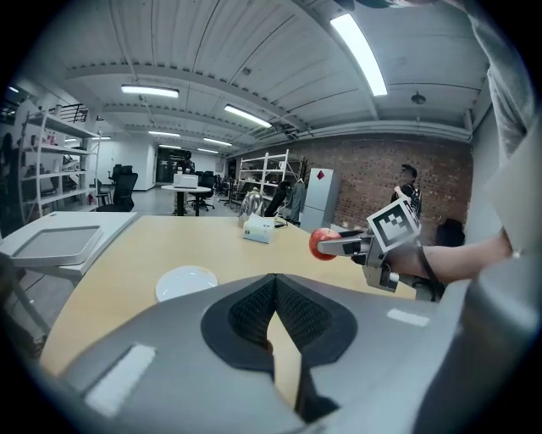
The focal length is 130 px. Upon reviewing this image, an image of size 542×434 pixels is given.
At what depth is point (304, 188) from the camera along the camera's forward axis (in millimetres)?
2933

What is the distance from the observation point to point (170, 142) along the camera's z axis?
4.249 m

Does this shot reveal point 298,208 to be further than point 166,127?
No

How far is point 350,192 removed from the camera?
2.543m

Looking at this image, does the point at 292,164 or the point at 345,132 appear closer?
the point at 345,132

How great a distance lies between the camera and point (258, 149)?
493.8cm

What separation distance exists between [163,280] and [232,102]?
11.662ft

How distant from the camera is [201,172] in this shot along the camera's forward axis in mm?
3683

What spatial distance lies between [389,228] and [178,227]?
0.767 meters

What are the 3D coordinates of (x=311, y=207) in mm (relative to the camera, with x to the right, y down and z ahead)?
(826, -142, 2695)

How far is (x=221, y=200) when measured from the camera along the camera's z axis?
488.8 cm

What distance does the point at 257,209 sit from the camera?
0.686 m

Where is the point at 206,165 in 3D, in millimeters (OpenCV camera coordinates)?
(-2956, -2135, 5106)

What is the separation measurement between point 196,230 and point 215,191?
5.749 meters

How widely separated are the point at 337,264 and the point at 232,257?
1.373 feet

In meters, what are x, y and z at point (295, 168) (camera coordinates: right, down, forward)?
(0.697, -1.383, 3.722)

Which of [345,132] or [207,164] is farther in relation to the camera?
[207,164]

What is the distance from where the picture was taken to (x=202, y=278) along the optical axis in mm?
292

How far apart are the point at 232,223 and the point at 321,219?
215.0cm

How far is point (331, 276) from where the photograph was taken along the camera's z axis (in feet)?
1.316

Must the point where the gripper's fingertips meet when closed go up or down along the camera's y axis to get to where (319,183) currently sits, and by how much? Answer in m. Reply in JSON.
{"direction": "up", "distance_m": 0.678}

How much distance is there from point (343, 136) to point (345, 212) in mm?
1804

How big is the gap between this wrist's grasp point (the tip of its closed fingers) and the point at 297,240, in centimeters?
59.4

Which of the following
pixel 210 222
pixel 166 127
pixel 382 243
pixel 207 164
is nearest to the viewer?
pixel 382 243

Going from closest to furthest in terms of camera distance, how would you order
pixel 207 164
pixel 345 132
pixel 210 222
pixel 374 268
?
pixel 374 268
pixel 210 222
pixel 345 132
pixel 207 164

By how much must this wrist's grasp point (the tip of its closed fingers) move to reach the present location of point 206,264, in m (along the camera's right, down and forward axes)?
(-0.220, 0.107, 0.255)

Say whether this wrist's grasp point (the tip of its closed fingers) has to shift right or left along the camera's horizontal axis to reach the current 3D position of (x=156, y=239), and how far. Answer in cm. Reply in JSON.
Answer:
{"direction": "left", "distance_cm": 48.2}
